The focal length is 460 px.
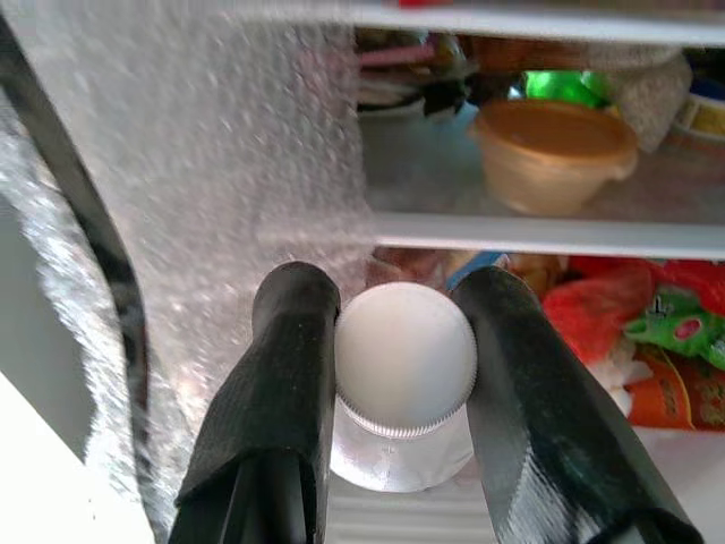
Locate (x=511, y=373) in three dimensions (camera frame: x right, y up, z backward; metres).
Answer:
(0.021, -0.015, -0.067)

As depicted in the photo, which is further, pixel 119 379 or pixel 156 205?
pixel 119 379

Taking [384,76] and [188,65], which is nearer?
[188,65]

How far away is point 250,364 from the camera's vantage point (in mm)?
67

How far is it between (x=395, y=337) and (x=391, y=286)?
0.01 m

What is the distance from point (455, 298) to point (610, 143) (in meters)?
0.33

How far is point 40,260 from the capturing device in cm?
22.1

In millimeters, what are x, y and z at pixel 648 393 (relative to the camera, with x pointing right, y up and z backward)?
(289, -128, -464)

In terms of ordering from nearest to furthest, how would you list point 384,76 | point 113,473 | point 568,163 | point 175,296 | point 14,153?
point 14,153, point 175,296, point 113,473, point 568,163, point 384,76

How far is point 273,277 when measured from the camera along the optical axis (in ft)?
0.33

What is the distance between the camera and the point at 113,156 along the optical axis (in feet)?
0.57

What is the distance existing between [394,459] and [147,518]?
261 millimetres

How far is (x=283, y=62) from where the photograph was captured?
20.5 centimetres

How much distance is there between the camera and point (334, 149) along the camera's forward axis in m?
0.24

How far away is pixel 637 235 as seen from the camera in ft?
1.21

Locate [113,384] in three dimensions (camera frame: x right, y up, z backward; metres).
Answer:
(-0.131, -0.060, -0.235)

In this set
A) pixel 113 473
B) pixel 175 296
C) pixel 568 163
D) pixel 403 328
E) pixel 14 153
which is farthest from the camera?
pixel 568 163

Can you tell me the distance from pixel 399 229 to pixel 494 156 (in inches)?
3.80

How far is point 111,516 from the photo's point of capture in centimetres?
30.1

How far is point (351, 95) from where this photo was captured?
234 mm

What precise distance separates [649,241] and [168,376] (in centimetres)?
36.1

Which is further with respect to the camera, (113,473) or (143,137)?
(113,473)

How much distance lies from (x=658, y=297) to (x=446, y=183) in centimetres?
23.8
